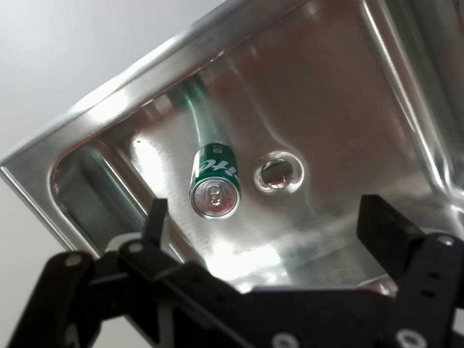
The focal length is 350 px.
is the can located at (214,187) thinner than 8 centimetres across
Yep.
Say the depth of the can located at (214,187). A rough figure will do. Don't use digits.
Thirty-seven centimetres.
